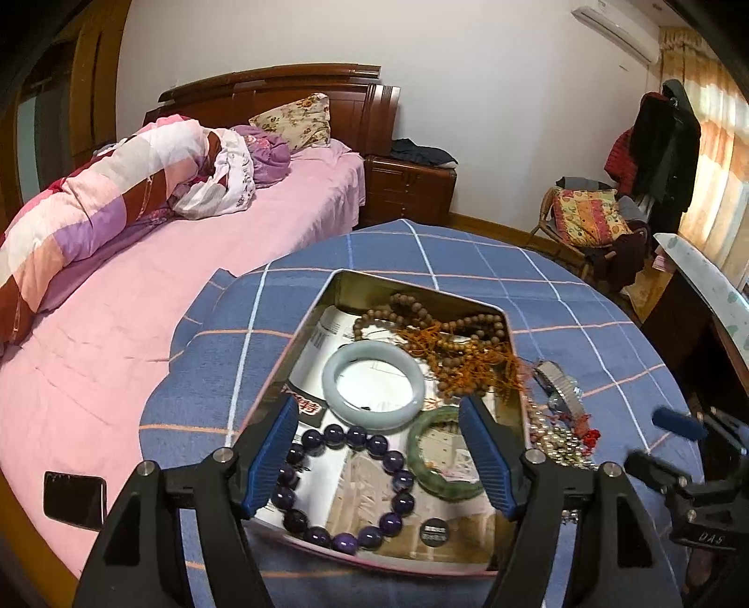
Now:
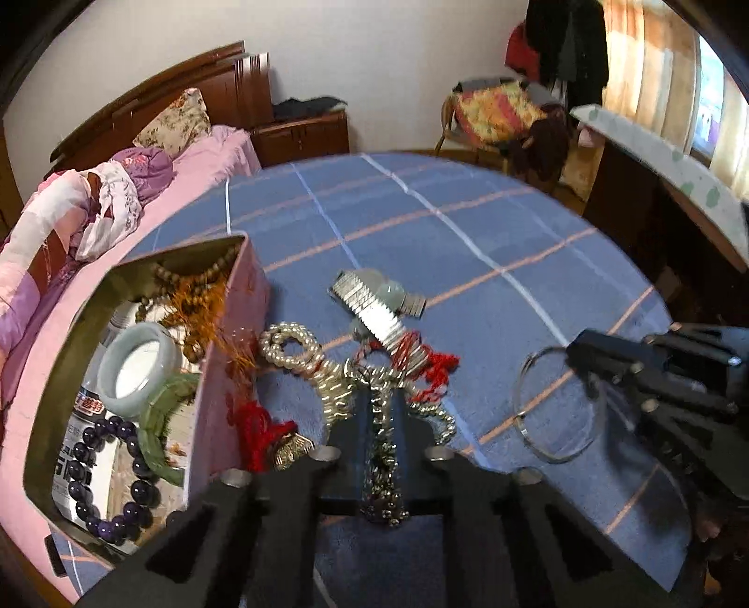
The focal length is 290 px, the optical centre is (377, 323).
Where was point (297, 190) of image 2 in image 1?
[480, 265]
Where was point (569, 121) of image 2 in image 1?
[649, 241]
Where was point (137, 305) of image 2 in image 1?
[349, 316]
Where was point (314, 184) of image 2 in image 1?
[494, 266]
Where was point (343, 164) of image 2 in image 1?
[510, 254]
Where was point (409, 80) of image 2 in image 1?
[517, 158]
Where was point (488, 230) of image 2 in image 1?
[609, 351]
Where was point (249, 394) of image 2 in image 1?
hidden
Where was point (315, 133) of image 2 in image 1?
[424, 182]
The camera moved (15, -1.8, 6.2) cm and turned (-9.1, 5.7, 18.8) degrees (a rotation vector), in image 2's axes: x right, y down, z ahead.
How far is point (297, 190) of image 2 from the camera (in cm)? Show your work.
Match in image 1: (480, 265)
Lens distortion: too large to triangulate
Depth: about 28.3 cm
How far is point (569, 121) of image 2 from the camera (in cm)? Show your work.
Match in image 1: (649, 241)
Lens distortion: too large to triangulate
Depth: about 82.0 cm
